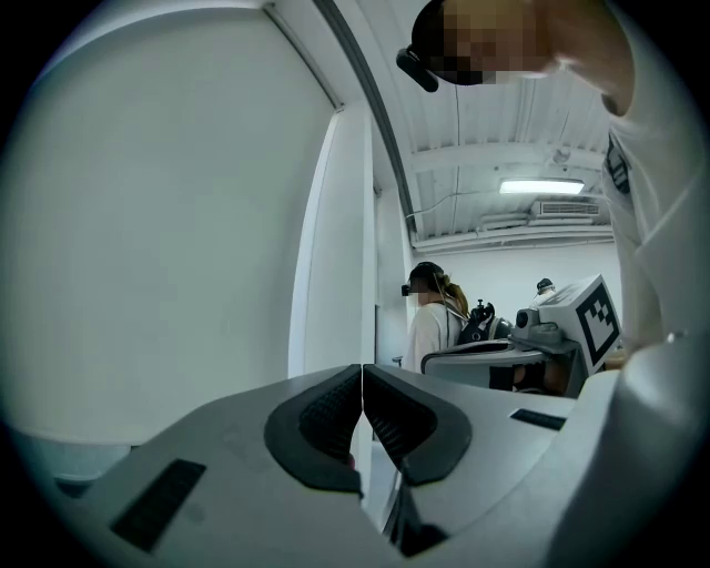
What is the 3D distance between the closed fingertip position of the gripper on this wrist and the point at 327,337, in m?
0.315

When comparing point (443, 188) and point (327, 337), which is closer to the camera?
point (327, 337)

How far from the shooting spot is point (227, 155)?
0.273 metres

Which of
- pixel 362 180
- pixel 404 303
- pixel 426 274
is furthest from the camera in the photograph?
pixel 404 303

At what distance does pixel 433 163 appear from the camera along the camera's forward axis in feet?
4.610

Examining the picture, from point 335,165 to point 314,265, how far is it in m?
0.447

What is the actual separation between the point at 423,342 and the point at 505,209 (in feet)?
8.674

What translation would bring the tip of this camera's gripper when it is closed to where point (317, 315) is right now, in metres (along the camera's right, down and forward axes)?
(-0.112, 0.029, 0.321)

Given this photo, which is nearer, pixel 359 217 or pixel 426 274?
pixel 359 217

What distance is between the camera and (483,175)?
150.1 centimetres

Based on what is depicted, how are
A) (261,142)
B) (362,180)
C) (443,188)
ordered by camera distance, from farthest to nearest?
1. (443,188)
2. (362,180)
3. (261,142)

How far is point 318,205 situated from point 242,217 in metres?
0.289

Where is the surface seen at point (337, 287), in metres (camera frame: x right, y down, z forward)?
(-0.051, 0.008, 0.430)

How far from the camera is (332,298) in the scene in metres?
0.428

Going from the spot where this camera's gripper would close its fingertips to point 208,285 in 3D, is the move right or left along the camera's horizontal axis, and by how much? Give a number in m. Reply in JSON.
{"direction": "left", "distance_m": 0.288}

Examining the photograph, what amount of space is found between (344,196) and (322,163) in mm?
269

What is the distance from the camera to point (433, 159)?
54.53 inches

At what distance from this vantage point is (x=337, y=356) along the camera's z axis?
1.246ft

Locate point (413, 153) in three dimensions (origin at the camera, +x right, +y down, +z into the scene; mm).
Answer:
(587, -1383, 1454)

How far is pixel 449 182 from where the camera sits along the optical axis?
1.723 meters

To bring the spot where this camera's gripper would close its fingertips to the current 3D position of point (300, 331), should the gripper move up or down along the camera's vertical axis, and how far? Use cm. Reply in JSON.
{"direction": "down", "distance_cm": 7.3}

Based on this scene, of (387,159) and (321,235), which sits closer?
(321,235)

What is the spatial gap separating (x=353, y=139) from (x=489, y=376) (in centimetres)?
90.8

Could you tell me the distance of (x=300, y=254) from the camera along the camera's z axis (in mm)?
486

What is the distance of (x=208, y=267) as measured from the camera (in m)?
0.255

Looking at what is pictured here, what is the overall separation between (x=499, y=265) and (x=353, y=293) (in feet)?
9.678

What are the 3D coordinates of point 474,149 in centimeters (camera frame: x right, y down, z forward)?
(117.1, -136.3, 120.1)
